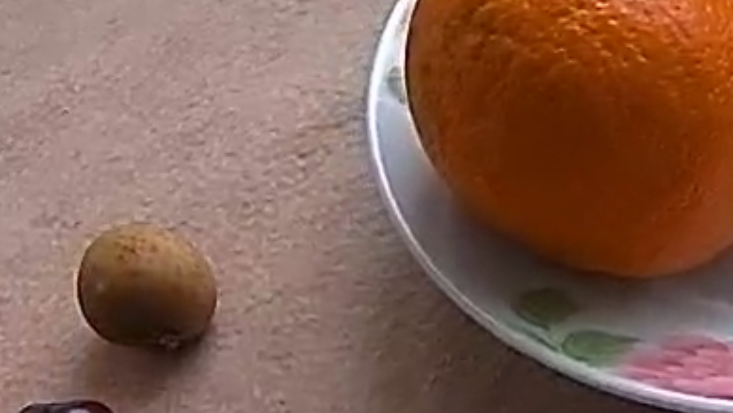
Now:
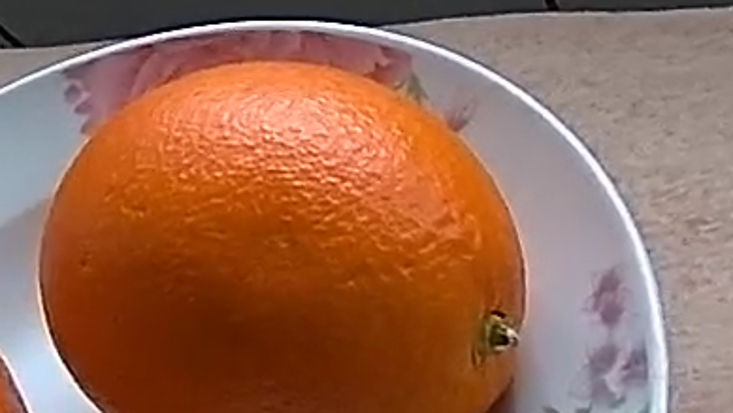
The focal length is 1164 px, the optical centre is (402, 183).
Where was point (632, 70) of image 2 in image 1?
out of view
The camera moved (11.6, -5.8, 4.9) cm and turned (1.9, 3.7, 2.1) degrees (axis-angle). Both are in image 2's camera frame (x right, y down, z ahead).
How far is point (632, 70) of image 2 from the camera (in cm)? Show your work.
Match in image 1: out of view, so can't triangulate
Depth by eye ≈ 25.2 cm
